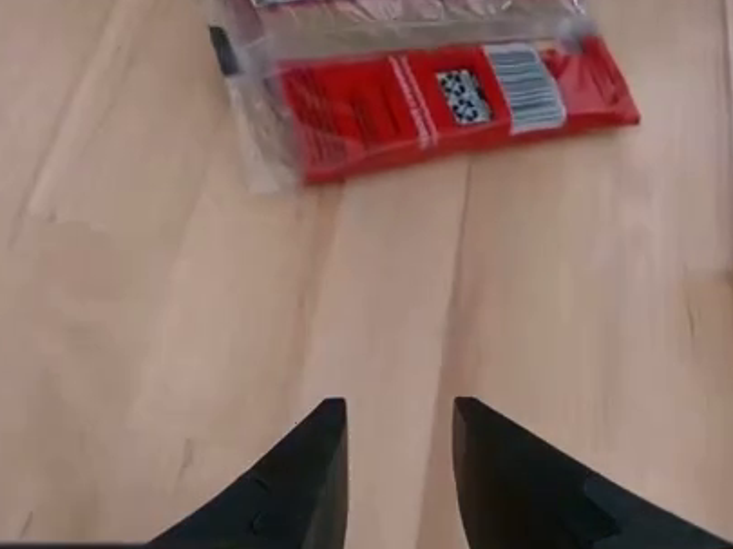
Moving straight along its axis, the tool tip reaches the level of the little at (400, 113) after 12 centimetres.
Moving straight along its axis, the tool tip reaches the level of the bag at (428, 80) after 14 centimetres.
